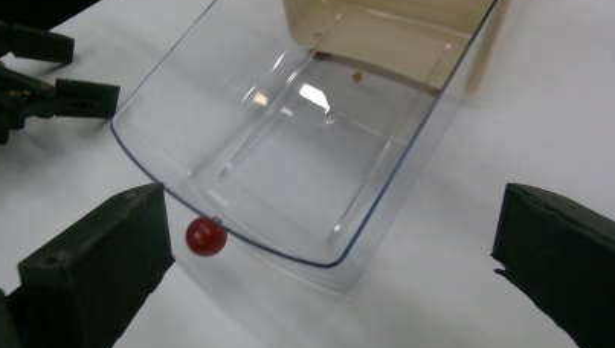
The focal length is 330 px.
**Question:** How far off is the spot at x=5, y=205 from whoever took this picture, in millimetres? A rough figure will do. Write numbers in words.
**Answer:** two hundred thirteen millimetres

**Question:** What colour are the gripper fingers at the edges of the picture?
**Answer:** Black

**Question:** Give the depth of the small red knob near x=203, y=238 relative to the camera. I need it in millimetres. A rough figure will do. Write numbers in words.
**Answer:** one hundred forty millimetres

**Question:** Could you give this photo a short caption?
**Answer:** Robot grippers around a see-through container

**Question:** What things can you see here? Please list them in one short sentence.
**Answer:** A clear plastic bin with a beige part, a small round red object, and black gripper fingers on a white surface.

